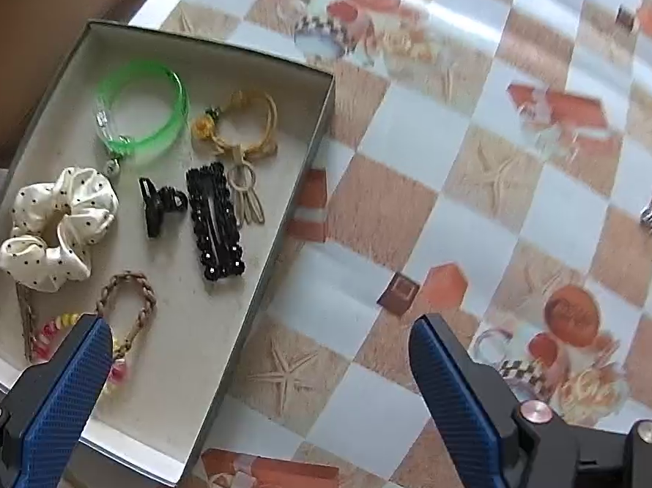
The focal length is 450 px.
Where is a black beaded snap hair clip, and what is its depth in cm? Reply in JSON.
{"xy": [212, 210], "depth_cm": 30.7}
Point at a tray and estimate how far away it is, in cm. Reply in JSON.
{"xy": [151, 425], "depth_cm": 28.2}
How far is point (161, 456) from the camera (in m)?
0.274
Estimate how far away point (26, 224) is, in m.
0.295
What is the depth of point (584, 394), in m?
0.242
